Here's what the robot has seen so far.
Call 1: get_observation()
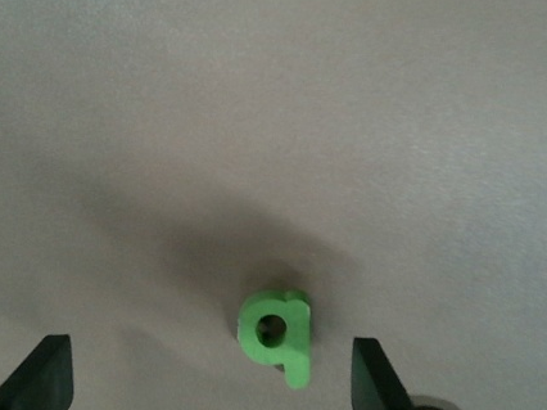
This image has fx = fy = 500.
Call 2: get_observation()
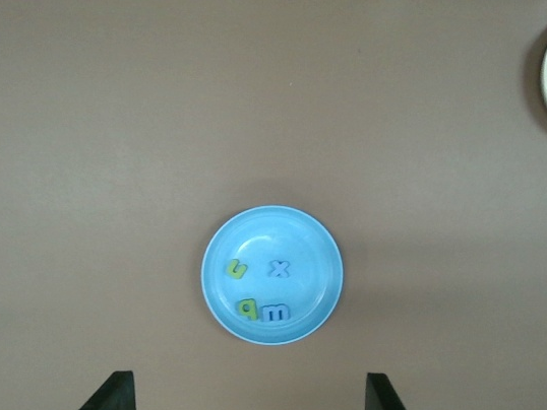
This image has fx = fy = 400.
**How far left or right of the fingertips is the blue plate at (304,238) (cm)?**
With respect to the gripper tips, the lateral displacement of the blue plate at (304,238) is 5.3 cm to the right.

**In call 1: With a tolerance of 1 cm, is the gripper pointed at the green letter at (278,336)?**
No

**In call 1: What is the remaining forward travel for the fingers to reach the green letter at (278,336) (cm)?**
Along the tool axis, the green letter at (278,336) sits beyond the tool tip by 0.6 cm.

